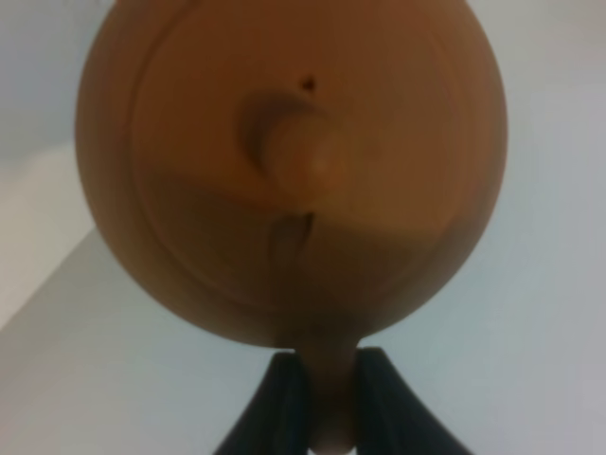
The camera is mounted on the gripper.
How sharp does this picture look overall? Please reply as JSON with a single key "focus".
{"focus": "soft and blurry"}
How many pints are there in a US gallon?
There are eight pints in a US gallon.
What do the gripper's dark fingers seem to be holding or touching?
A brown, stem-like part of a rounded object
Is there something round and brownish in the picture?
Yes, there is.
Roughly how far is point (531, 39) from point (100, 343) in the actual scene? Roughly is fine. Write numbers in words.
Eleven inches
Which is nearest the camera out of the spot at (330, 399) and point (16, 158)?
The spot at (330, 399)
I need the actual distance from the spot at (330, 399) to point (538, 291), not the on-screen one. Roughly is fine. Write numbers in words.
Nine inches
